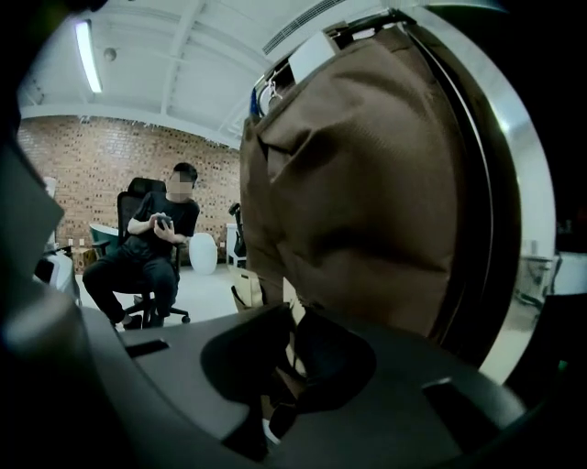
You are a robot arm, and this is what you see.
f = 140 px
[INFO] depth of pixel <175, 192>: 30.8 inches
[INFO] distance from camera to pixel <233, 160>: 100.5 inches
[INFO] distance from camera to pixel <198, 158>: 82.1 inches
[INFO] pixel <269, 255> range from camera: 6.4 inches
[INFO] pixel <260, 273> z-depth: 7.4 inches
[INFO] depth at pixel <309, 218>: 3.2 inches
